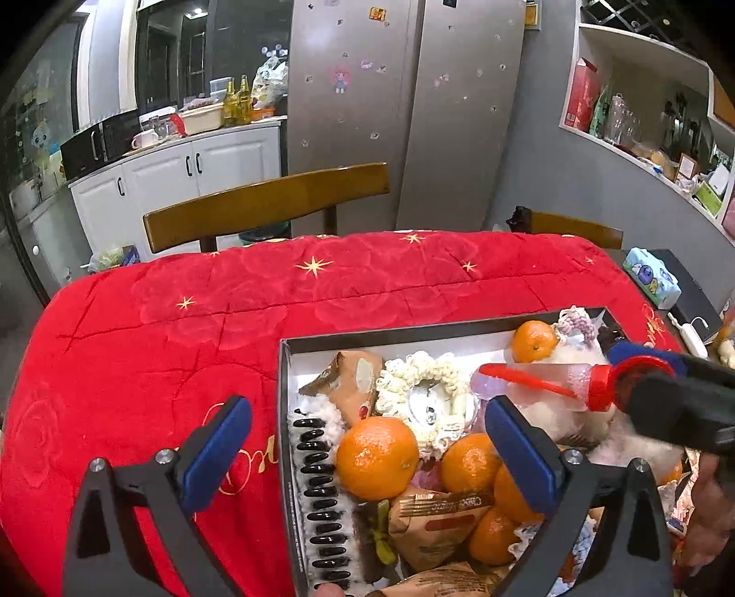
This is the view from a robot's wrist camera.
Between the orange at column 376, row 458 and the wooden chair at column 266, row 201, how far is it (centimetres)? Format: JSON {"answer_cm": 51.8}
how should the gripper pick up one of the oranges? gently, around its middle, without squeezing hard
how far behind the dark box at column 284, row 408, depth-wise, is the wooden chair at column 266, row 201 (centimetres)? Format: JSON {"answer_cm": 35.6}
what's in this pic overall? A gripper reaches over a box of mixed items, including fruit and brown packets, on a red-covered table with a kitchen area behind it.
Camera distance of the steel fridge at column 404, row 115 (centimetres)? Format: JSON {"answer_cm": 82.5}
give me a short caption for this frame Gripper above a cluttered box on a red tablecloth
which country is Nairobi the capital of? Kenya
